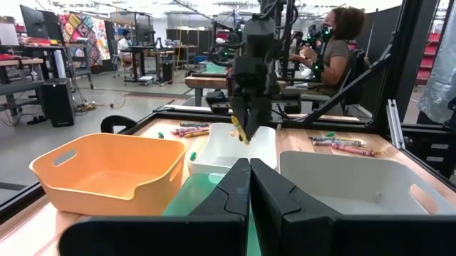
left or right for the orange bin at (x=110, y=174)
1) left
2) right
1) left

How big is the gap between the gripper tips and the white bin at (x=361, y=185)?
1) 36.5 cm
2) 22.9 cm
3) 14.4 cm
1) 36.5 cm

Please report the distance between the lens and the orange bin at (x=110, y=174).
1) 44.7 cm
2) 126.6 cm
3) 75.2 cm
1) 44.7 cm

